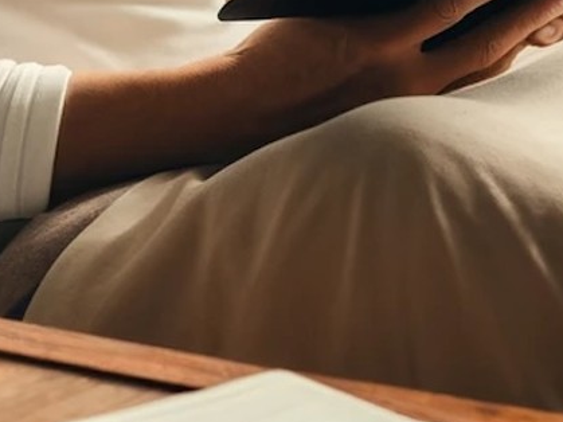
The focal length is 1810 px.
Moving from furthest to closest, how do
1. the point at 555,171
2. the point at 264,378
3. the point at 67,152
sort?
the point at 67,152 > the point at 555,171 > the point at 264,378

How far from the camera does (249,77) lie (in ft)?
3.73

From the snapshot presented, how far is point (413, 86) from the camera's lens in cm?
116

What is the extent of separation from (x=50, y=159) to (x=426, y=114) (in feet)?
0.92

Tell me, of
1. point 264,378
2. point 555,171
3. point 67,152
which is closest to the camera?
point 264,378

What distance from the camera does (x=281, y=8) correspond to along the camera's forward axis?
1.09 m

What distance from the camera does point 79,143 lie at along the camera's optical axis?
110cm

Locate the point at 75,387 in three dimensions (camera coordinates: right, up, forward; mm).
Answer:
(-87, -75, 767)

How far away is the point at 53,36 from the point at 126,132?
5.2 inches

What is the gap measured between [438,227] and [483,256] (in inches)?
1.0

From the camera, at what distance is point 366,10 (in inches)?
44.8

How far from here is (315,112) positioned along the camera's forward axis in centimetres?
115

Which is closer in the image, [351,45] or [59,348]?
[59,348]

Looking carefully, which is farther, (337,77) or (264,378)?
(337,77)

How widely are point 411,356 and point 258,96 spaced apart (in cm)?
29

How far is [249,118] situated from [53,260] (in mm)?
173

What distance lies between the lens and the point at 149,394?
758 millimetres

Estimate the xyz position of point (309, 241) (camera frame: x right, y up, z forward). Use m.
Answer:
(0.01, -0.02, 0.91)

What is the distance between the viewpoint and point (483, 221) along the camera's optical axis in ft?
2.86

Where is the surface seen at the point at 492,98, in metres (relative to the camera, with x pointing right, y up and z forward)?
(0.13, 0.07, 1.09)

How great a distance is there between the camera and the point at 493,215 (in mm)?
870

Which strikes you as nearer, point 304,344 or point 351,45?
point 304,344

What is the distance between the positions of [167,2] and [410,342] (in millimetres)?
447
